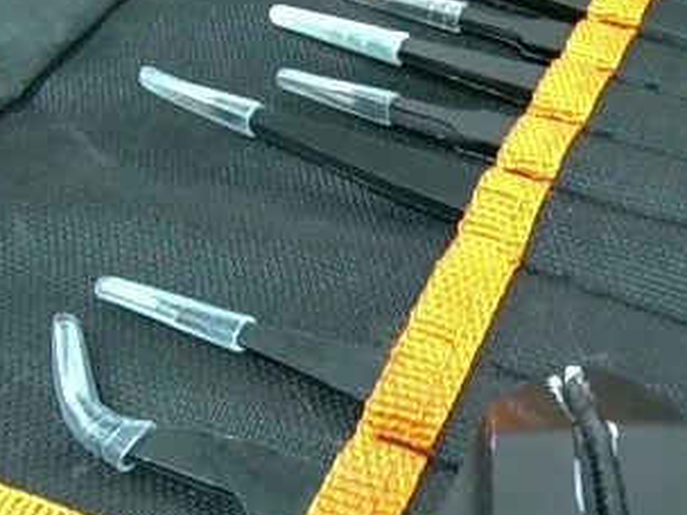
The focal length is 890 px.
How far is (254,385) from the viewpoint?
0.126 meters

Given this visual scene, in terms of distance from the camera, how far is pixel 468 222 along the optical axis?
0.137 metres

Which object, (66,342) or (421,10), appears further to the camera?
(421,10)

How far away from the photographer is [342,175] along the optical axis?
155 mm

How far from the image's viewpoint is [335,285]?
0.448 feet

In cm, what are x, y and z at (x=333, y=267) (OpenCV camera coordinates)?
(-0.1, 0.2, 13.9)

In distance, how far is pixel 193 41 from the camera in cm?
18.5

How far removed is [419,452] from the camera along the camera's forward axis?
11.1 centimetres

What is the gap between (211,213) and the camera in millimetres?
150

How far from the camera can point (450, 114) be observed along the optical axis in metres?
0.157

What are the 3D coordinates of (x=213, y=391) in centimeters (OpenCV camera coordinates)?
(-1.8, 1.9, 12.6)

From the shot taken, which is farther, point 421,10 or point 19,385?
point 421,10

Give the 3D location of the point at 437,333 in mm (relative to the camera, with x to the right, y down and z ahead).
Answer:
(13, 11, 123)

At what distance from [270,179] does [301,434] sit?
0.054 meters

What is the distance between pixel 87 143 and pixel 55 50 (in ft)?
0.086

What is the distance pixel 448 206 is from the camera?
141mm

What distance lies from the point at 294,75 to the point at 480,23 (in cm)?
3.8

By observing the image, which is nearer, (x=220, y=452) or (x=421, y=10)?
(x=220, y=452)

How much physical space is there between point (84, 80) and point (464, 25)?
0.241 feet

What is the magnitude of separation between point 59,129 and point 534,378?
10.1cm

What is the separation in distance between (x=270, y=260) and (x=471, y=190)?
0.110 ft
